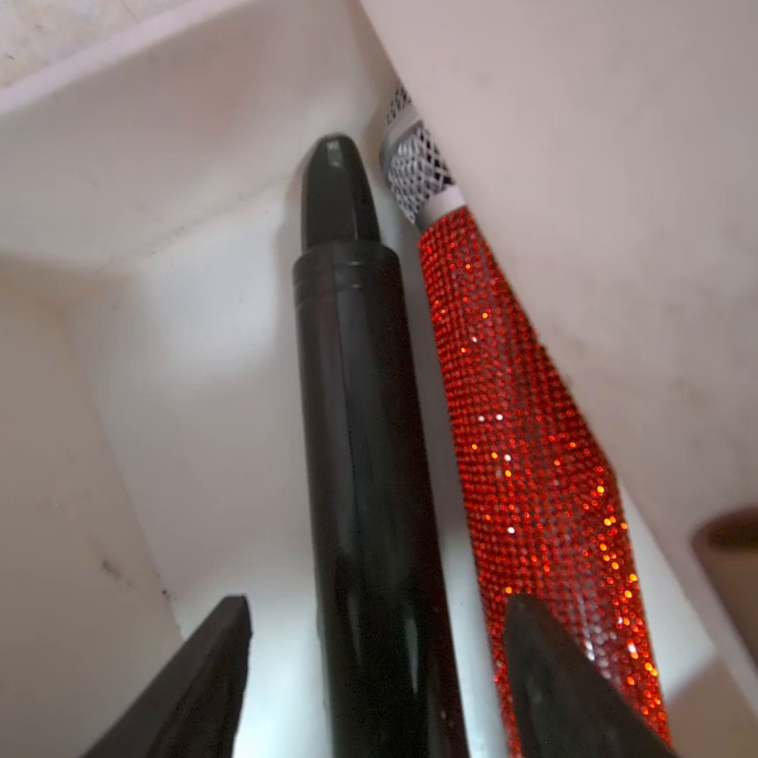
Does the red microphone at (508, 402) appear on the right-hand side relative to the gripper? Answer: Yes
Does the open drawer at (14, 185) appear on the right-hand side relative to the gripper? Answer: No
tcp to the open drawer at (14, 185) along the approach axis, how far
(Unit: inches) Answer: 1.6 in
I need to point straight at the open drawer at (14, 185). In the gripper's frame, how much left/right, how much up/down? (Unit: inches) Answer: 3.1 in left, 3.1 in up
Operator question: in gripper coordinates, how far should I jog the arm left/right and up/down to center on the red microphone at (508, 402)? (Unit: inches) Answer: 1.2 in right, 1.4 in up
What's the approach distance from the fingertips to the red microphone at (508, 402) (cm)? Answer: 2.6 cm
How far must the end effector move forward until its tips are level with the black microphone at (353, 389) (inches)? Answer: 1.3 in
